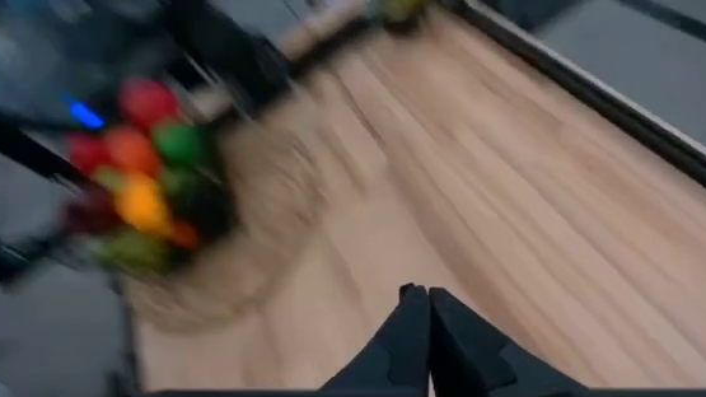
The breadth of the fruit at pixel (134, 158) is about six centimetres.
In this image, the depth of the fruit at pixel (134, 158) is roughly fifty-eight centimetres.
